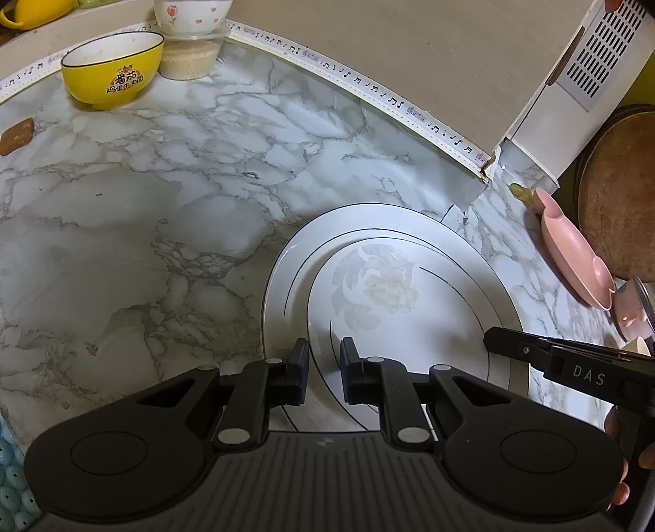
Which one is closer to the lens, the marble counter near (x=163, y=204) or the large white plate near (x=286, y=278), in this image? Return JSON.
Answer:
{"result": "large white plate"}
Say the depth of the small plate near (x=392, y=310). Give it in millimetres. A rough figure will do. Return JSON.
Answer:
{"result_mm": 202}
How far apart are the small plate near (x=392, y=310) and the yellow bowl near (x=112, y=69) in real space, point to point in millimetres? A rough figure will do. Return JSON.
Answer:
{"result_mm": 353}
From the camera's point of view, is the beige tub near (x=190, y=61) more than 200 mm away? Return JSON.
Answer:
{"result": true}
